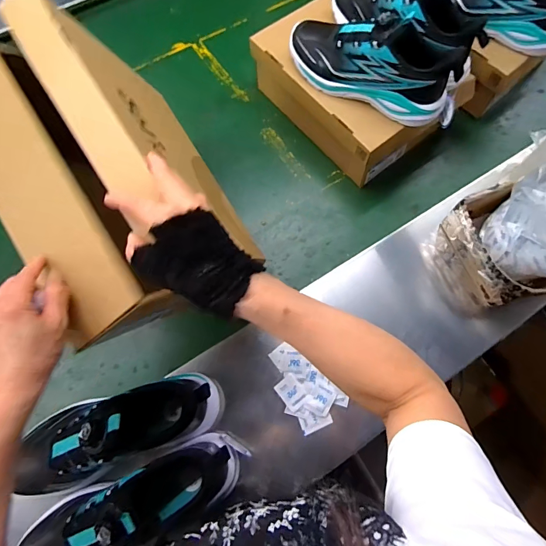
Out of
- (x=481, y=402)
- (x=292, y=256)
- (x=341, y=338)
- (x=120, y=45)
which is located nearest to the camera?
(x=341, y=338)

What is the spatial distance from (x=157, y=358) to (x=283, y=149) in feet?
1.434

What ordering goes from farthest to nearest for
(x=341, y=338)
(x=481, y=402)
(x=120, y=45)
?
(x=481, y=402), (x=120, y=45), (x=341, y=338)

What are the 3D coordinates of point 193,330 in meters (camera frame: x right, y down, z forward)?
(-0.124, 0.090, 0.615)

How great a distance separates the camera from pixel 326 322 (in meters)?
0.318

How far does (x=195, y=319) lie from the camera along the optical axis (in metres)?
0.610

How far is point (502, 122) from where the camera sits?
743 mm

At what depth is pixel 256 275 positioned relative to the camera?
0.316 meters

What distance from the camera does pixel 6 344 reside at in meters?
0.351

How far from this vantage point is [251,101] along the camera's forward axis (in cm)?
77.4

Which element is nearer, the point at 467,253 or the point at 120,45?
the point at 467,253

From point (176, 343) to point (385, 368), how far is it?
15.45 inches

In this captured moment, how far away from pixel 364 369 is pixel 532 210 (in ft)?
1.393

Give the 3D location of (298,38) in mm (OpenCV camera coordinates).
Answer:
(43, -387, 611)

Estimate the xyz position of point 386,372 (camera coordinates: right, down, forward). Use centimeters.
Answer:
(9.4, 8.1, 31.3)

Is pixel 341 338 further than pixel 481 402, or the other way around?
pixel 481 402

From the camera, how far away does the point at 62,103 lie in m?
0.357

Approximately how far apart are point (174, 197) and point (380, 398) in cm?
23.5

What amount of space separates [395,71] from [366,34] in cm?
7.2

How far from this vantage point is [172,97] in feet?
2.505

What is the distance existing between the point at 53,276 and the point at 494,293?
0.579 meters

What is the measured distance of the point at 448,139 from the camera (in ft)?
2.436
